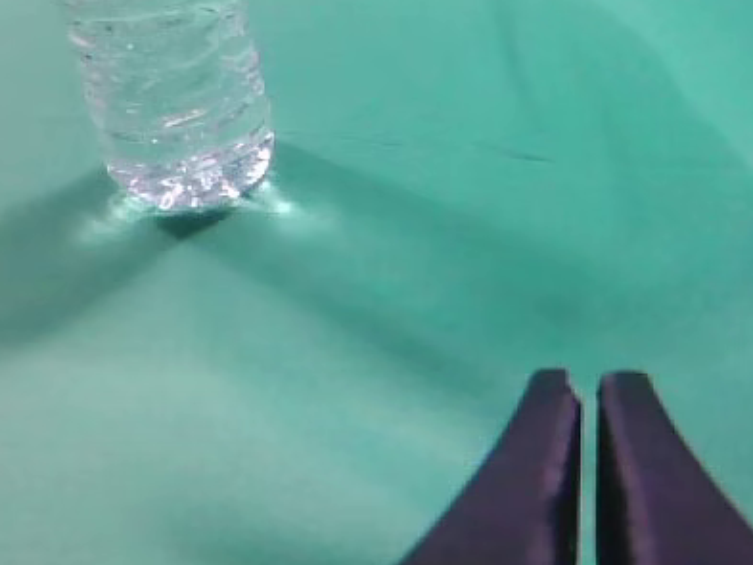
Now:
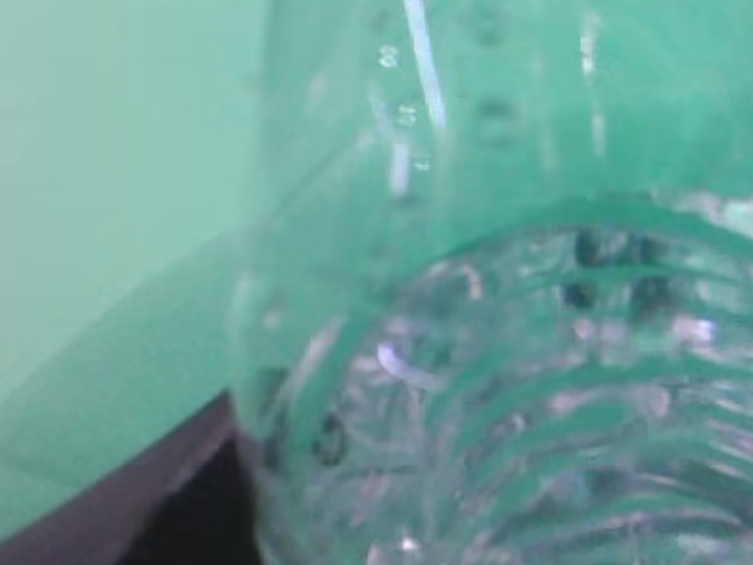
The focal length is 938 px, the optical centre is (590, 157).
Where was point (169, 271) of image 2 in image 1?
out of view
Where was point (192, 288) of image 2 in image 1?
out of view
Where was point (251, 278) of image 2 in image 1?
out of view
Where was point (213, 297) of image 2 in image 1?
out of view
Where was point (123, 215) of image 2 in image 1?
out of view
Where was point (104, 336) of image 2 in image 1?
out of view
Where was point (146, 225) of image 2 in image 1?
out of view
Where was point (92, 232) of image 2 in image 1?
out of view
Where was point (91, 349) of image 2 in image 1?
out of view
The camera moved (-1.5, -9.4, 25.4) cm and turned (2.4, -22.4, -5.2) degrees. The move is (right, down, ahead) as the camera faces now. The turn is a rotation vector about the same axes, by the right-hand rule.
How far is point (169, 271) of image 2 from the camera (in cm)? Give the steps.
Same point in image 1: out of view, so can't triangulate
Depth by eye: about 27.6 cm
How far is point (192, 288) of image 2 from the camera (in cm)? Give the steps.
Same point in image 1: out of view, so can't triangulate
Depth by eye: about 26.8 cm
